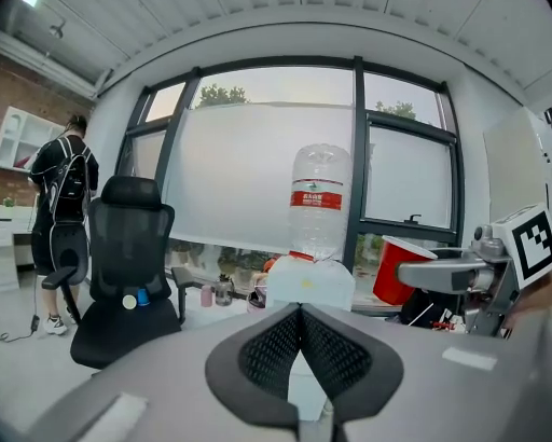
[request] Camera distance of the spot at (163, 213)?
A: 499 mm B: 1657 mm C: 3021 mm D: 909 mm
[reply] D
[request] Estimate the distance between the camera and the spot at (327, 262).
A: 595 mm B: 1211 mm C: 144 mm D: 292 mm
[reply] A
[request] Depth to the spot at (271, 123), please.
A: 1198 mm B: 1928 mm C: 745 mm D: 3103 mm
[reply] A
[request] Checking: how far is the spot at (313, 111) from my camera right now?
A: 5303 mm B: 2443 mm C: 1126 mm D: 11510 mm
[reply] C
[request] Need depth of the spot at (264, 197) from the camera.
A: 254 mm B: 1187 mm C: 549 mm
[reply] B
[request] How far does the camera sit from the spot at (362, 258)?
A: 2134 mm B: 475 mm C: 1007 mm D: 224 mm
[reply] C
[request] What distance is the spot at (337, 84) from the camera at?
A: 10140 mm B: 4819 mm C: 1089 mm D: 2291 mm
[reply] C
